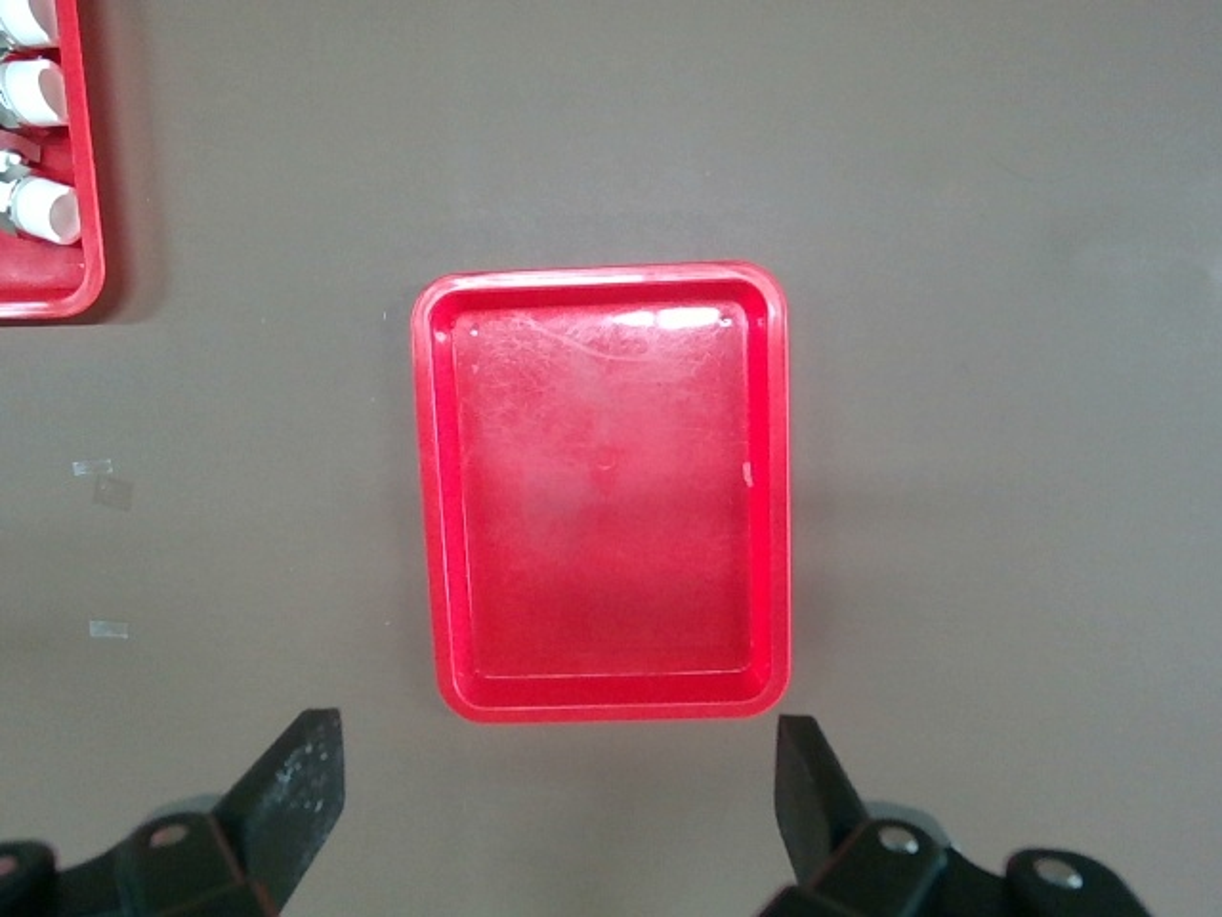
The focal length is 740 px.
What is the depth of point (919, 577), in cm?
56.9
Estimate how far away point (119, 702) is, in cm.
60.0
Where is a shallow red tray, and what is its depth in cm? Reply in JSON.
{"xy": [436, 574], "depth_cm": 55.2}
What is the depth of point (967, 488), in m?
0.559
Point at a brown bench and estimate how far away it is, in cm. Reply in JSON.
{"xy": [995, 232], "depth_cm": 53.5}
